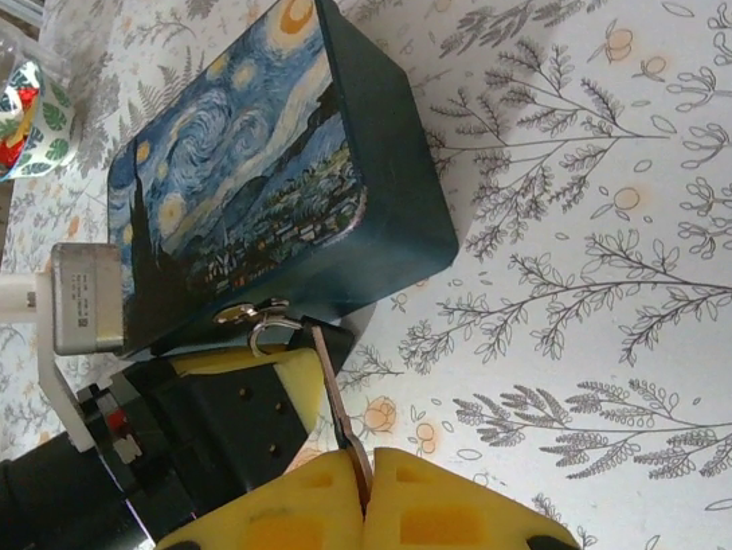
- Is the point at 468,262 less than 10 centimetres away from where the picture was taken? Write 1 for yes and 0 for no.
- 0
- Are the camera and the point at 265,187 less than 42 centimetres apart? Write 1 for yes and 0 for no.
- 1
- Determine whether the point at 668,513 is positioned at a distance of less than 30 centimetres from the camera. Write 1 for yes and 0 for no.
- 1
